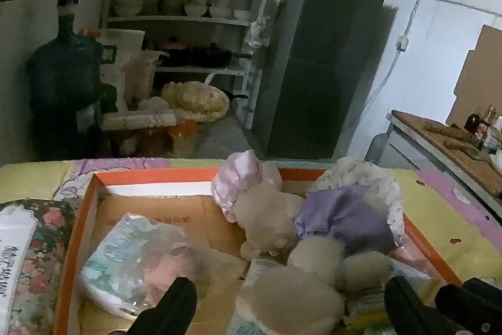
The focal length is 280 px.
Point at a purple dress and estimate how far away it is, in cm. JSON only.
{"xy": [318, 223], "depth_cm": 15.4}
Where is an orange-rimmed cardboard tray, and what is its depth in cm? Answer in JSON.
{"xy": [72, 249], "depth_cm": 14.2}
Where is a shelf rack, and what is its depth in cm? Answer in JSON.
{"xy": [192, 19], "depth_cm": 133.0}
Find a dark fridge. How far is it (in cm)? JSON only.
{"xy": [331, 58], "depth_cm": 165.8}
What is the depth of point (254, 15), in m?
1.491
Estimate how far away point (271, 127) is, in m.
1.861
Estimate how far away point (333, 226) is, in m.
0.151
